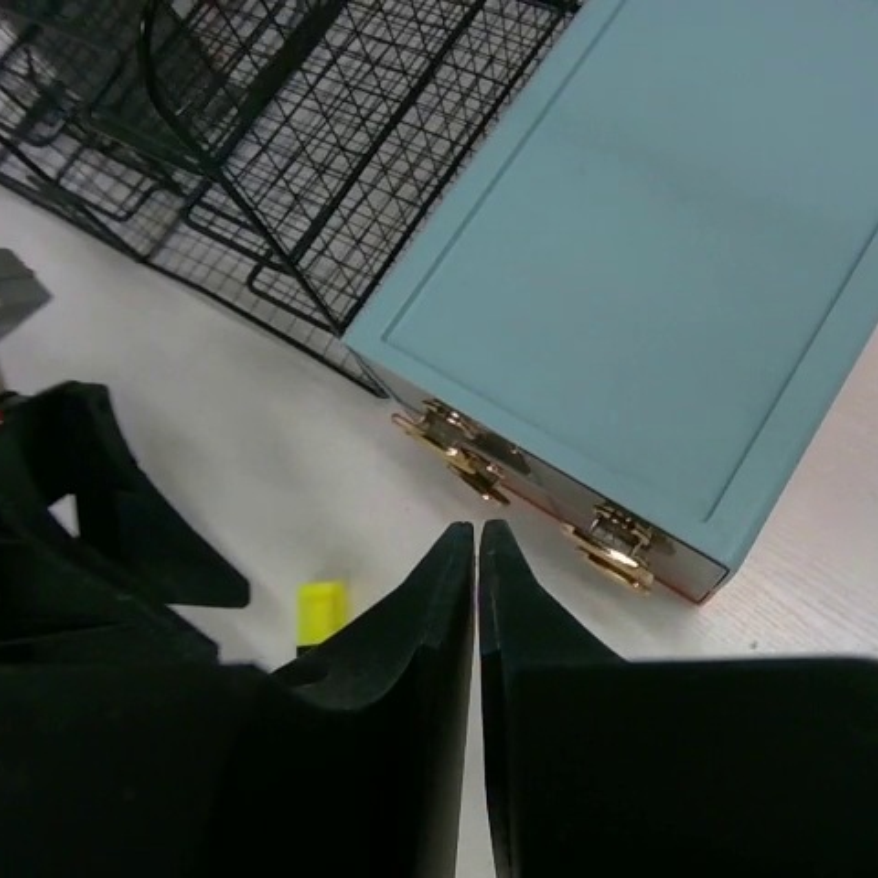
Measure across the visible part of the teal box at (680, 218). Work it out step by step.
Actual size: about 16.0 cm
Opposite edges: (503, 118), (872, 328)
Size in pixels = sqrt((872 - 503)^2 + (328 - 118)^2) = 425 px
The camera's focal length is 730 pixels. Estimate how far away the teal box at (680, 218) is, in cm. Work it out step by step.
Distance from the camera = focal length * actual size / size in pixels = 730 * 16.0 / 425 = 27.5 cm
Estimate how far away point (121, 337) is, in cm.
47.5
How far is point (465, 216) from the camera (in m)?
0.277
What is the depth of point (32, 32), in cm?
42.4
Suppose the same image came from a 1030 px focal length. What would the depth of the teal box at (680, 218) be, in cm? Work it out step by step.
Distance from the camera = focal length * actual size / size in pixels = 1030 * 16.0 / 425 = 38.8 cm
